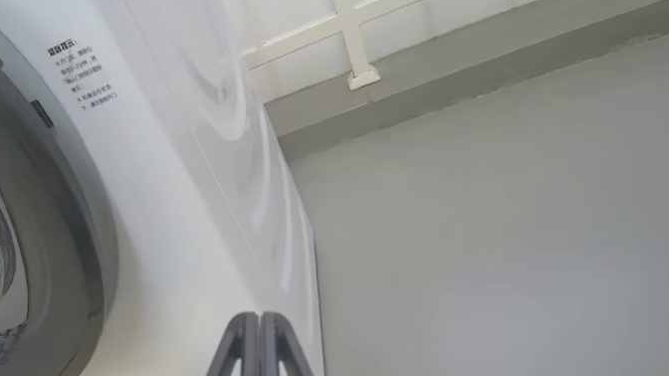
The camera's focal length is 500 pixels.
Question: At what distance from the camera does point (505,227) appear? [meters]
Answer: 0.758 m

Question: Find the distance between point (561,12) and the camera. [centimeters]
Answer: 119.1 cm

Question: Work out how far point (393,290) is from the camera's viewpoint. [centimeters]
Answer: 71.0 cm

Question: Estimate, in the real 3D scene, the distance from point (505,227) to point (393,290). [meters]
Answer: 0.188 m

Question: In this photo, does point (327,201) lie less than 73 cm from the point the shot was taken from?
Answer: No

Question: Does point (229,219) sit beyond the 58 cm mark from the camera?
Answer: No

